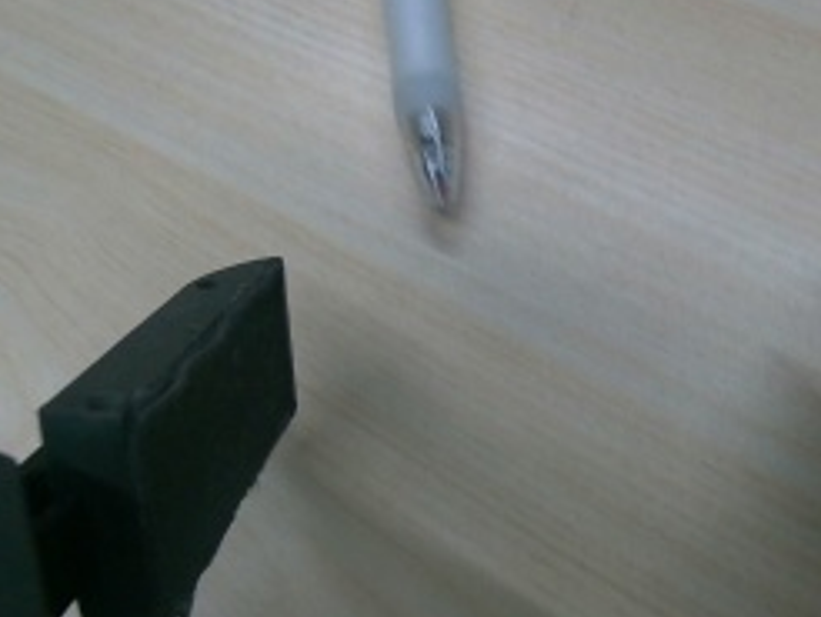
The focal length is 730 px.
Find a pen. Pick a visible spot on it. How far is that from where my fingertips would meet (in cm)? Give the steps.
Where the fingertips would meet: pixel (573, 288), depth ≈ 11.2 cm
Pen: pixel (415, 31), depth ≈ 12.7 cm
Ahead = object depth − fingertip depth = 12.7 − 11.2 = 1.5 cm
Right of the fingertips ≈ -2.6 cm
Down from the fingertips ≈ -4.4 cm
Total distance = √(ahead² + right² + down²) = √(1.5² + (-2.6)² + (-4.4)²) = 5.3 cm
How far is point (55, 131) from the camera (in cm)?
13.0
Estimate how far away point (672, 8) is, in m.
0.141
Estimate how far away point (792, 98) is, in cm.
13.2
